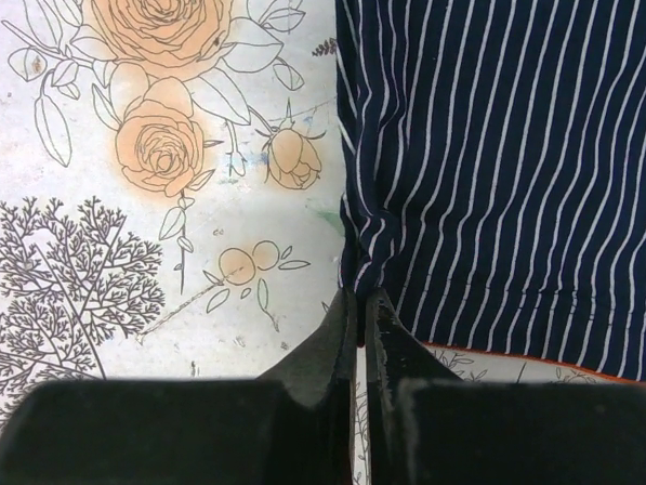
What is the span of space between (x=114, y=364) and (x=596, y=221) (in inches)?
6.73

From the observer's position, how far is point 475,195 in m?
0.151

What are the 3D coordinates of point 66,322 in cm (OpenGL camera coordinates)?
(-8.2, -2.6, -15.7)

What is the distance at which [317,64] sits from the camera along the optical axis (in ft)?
0.467

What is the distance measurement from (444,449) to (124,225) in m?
0.141

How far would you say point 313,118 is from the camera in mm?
146

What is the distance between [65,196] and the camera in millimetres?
148

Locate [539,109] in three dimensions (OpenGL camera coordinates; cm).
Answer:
(7.0, 4.3, -14.5)

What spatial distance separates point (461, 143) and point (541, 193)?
33 millimetres

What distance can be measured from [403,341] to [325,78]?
0.283 feet

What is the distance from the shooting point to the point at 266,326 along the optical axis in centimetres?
16.1

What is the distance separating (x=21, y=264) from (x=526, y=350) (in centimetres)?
17.0

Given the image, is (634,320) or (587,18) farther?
(634,320)

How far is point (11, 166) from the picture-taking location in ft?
0.478

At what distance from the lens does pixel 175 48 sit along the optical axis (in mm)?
140

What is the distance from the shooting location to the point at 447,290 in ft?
0.519

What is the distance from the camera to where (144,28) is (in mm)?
139

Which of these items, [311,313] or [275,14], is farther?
[311,313]

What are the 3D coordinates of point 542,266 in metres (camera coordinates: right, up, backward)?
(0.077, -0.009, -0.157)

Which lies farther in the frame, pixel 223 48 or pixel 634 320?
pixel 634 320

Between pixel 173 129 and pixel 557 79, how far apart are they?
0.398ft
